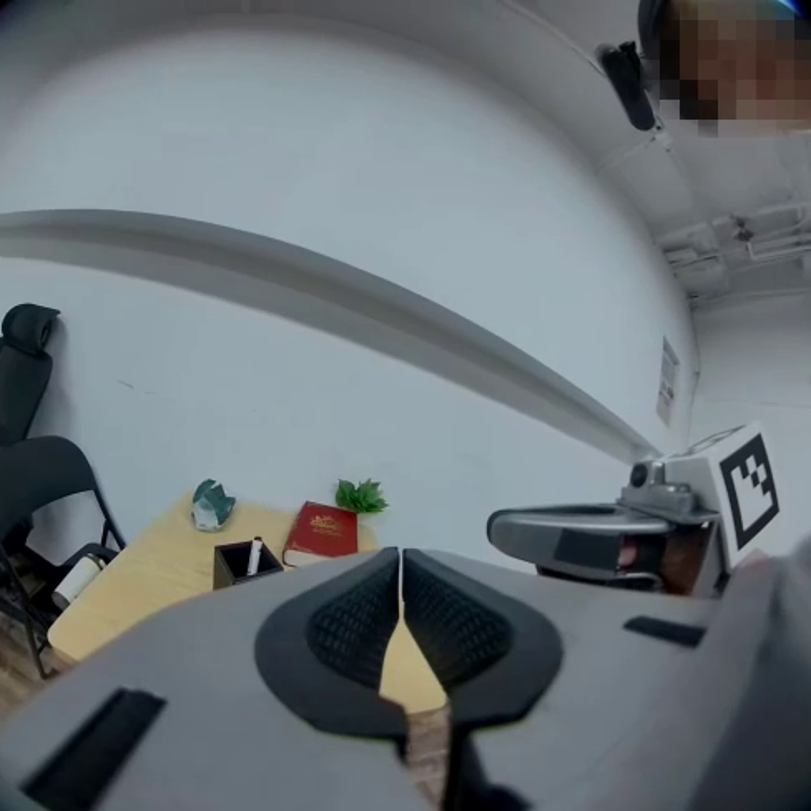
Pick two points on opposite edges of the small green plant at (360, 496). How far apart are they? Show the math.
Physical span ≈ 15.7 cm
Edges: (336, 496), (383, 496)
Span in pixels = 383 - 336 = 47 px
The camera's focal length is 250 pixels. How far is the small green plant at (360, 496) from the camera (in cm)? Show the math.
Distance = focal length × physical span / span in pixels = 250 × 15.7 / 47 = 83.5 cm
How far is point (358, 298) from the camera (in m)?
0.756
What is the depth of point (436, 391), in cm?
88.3
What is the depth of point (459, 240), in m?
0.679
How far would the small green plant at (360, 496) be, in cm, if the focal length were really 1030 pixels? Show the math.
Distance = focal length × physical span / span in pixels = 1030 × 15.7 / 47 = 344.1 cm
